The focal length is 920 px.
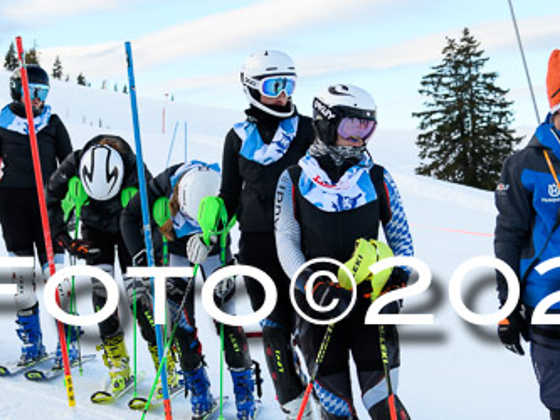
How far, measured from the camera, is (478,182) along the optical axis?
4079cm

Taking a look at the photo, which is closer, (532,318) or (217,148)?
(532,318)

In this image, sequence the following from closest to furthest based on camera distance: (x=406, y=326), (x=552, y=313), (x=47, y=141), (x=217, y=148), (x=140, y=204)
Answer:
(x=552, y=313) → (x=140, y=204) → (x=47, y=141) → (x=406, y=326) → (x=217, y=148)

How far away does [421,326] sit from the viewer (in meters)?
9.95

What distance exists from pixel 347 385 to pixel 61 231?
9.20ft

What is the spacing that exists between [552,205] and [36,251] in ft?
13.3

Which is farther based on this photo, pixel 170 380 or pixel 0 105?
pixel 0 105

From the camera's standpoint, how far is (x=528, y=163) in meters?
4.20

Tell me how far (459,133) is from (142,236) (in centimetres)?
3706

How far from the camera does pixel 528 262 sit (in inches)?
167

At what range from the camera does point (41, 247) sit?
687 cm

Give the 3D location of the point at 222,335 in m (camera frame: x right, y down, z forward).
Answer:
(-0.34, 0.76, 5.54)

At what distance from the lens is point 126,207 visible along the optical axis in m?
5.74

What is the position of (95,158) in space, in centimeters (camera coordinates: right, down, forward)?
(-118, -33, 581)

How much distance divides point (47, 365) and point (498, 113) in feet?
122

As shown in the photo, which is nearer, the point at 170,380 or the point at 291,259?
the point at 291,259

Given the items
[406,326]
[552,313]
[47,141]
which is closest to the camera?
[552,313]

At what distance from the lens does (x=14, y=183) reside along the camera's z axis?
6.65 meters

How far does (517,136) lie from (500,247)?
3877cm

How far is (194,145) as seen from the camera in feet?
75.1

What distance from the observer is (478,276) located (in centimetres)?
1189

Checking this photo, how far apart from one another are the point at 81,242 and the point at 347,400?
2.56m

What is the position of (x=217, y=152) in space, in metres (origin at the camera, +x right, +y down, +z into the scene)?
(-1.51, -1.40, 22.23)
